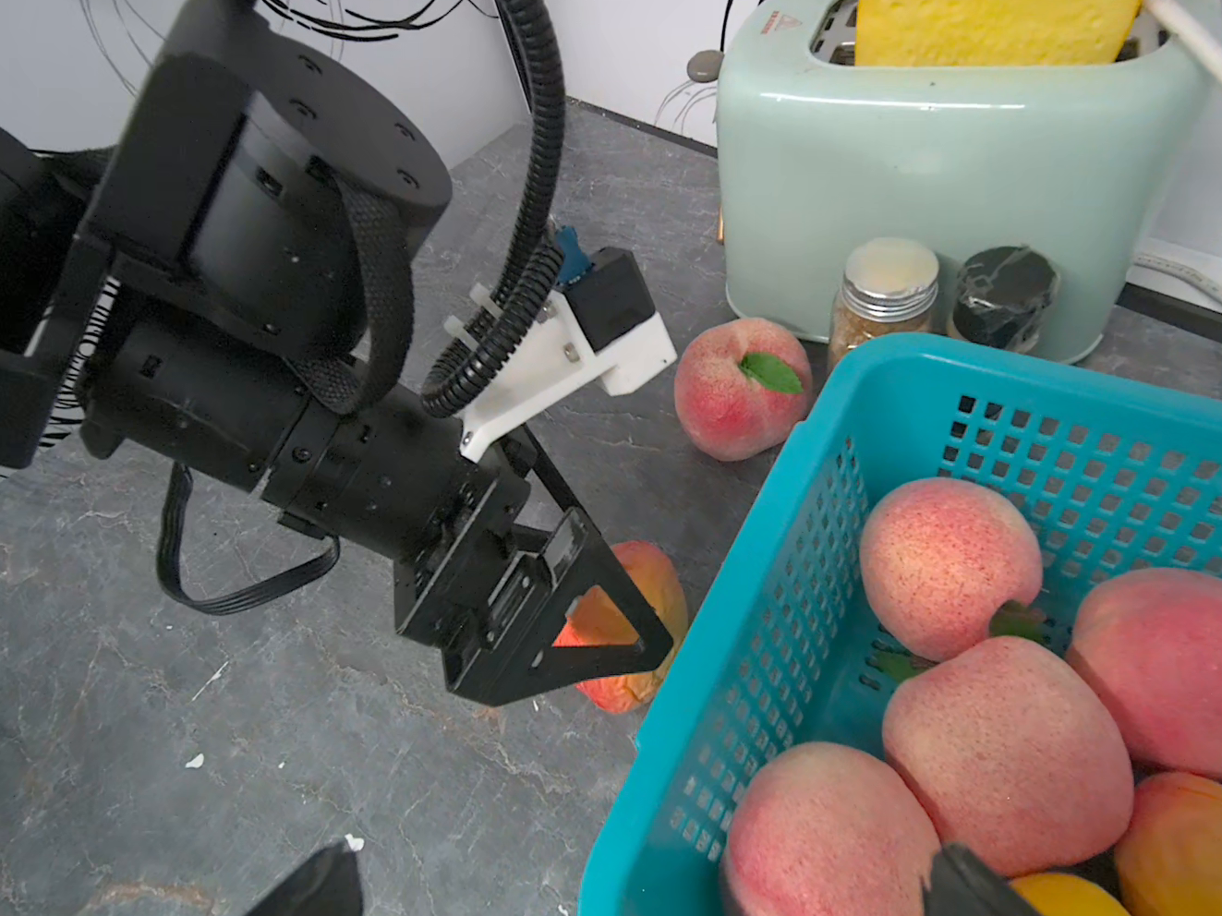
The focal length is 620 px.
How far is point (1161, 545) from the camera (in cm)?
26.2
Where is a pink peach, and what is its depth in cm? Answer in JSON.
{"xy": [743, 398], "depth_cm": 33.3}
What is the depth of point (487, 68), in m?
0.712
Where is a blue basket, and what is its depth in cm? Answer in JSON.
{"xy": [781, 583], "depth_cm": 24.4}
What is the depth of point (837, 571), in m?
0.291
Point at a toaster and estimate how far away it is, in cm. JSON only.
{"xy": [952, 171], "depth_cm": 29.2}
